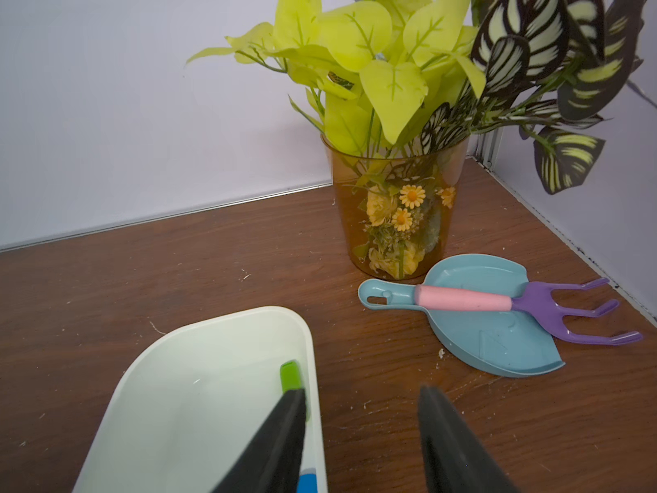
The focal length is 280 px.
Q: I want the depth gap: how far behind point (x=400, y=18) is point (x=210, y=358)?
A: 9.6cm, approximately.
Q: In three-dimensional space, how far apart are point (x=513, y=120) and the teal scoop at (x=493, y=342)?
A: That's roughly 20.5cm.
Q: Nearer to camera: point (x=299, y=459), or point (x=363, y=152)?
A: Going with point (x=299, y=459).
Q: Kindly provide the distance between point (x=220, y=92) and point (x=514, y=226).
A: roughly 51.2cm
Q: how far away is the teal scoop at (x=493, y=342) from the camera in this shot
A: Maybe 28.1cm.
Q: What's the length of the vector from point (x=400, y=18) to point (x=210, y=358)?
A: It's about 33.3cm.
